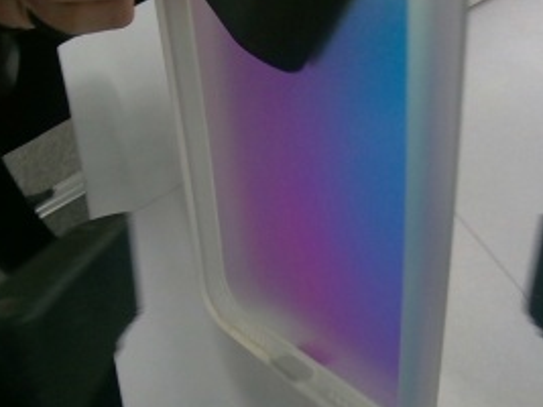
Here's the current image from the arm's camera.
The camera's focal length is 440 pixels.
The photo places the spot at pixel column 255, row 403 at a depth of 21.0 cm.
The camera sees the spot at pixel column 59, row 351 at a depth of 6.7 cm.
Comparing how far the spot at pixel column 517, row 349 and the spot at pixel column 171, row 112 are from the camera, the farther is the spot at pixel column 171, row 112.
